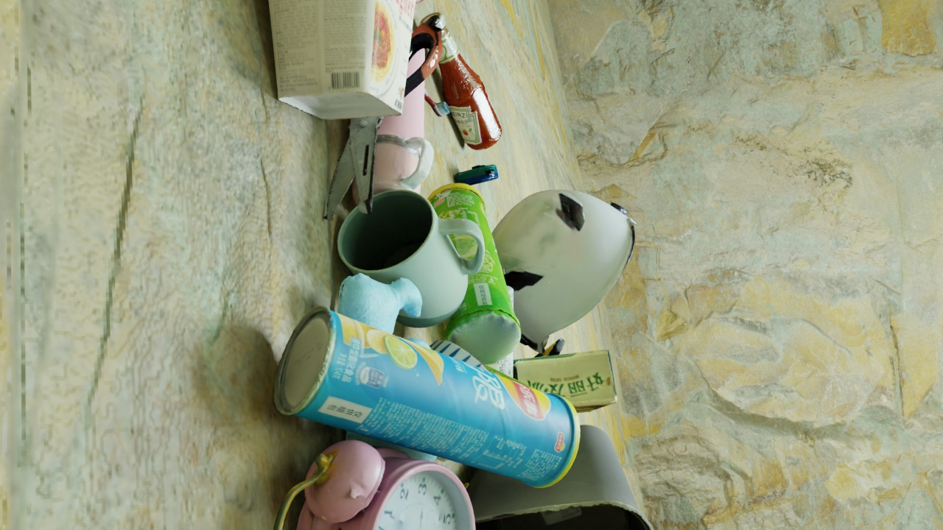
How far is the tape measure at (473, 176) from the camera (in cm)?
93.8
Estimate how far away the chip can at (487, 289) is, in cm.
69.1
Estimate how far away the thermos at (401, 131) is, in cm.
62.6
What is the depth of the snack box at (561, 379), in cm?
86.7
